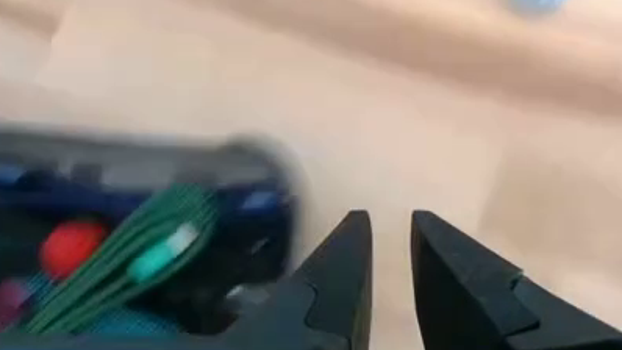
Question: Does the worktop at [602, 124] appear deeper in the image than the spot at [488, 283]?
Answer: yes

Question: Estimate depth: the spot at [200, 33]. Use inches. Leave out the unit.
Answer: 10.5

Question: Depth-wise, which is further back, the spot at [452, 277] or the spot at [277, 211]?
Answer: spot at [277, 211]

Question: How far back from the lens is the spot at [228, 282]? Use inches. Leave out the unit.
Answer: 8.3

